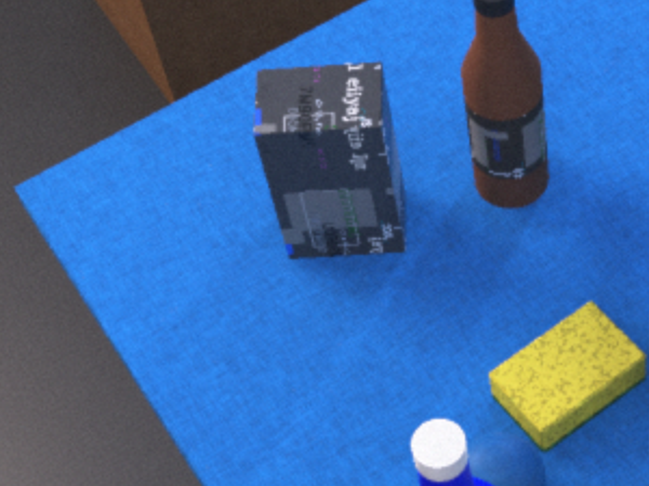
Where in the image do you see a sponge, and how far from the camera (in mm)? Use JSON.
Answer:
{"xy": [567, 376], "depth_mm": 1339}

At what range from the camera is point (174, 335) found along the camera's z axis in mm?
1450

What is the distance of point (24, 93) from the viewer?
281.9cm

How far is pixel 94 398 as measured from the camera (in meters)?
2.504

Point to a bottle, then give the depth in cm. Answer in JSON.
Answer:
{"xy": [502, 100], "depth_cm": 135.8}

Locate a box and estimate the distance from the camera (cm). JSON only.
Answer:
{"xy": [332, 158], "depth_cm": 136.2}

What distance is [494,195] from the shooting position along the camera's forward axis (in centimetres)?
146.3
